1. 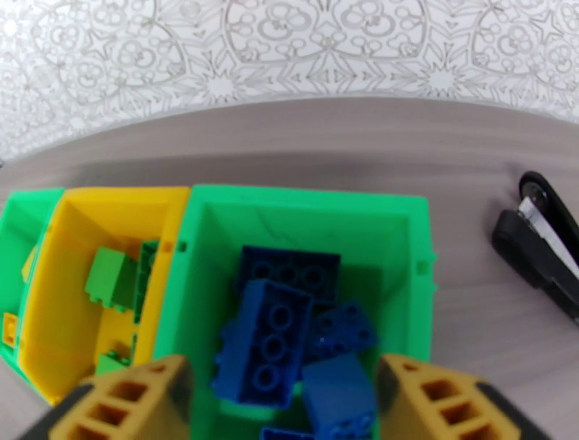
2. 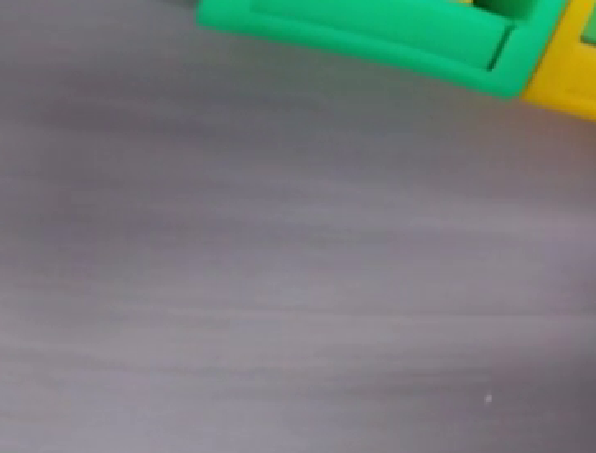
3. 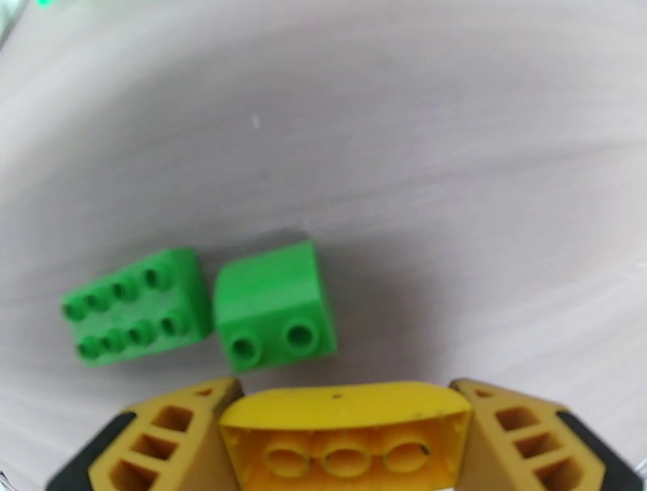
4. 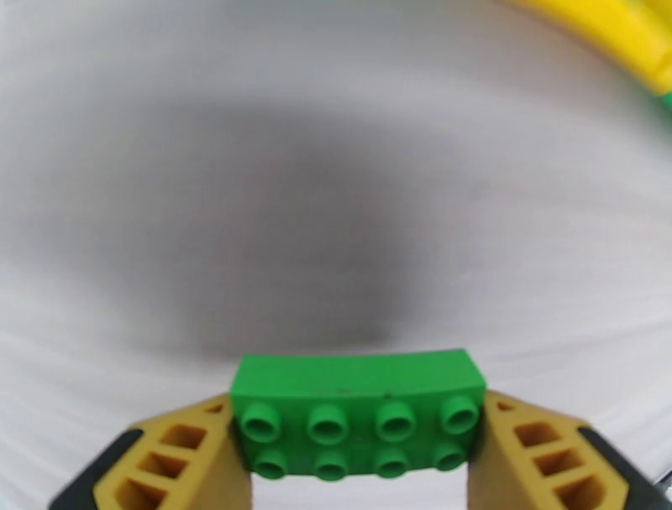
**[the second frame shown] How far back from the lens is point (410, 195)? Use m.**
0.255 m

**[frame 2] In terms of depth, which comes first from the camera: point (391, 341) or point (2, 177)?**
point (2, 177)

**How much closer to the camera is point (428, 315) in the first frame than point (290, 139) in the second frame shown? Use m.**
0.132 m

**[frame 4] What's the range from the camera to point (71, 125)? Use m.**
0.100 m

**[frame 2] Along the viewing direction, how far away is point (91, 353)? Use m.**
0.210 m

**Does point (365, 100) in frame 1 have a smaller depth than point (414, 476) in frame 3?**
no

